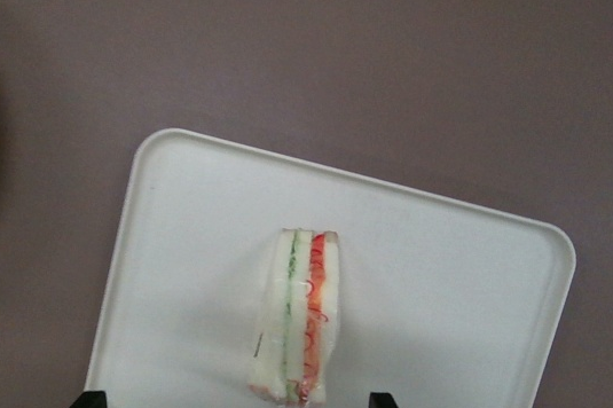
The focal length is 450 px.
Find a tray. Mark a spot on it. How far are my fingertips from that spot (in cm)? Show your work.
Where the fingertips would meet: at (241, 398), depth ≈ 16.3 cm
Tray: at (453, 287), depth ≈ 38.2 cm
Ahead = object depth − fingertip depth = 38.2 − 16.3 = 21.9 cm
Right of the fingertips ≈ 16.6 cm
Down from the fingertips ≈ -2.5 cm
Distance = √(ahead² + right² + down²) = √(21.9² + 16.6² + (-2.5)²) = 27.6 cm
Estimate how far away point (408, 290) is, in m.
0.382
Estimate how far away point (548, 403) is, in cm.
39.3
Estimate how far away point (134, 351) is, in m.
0.384
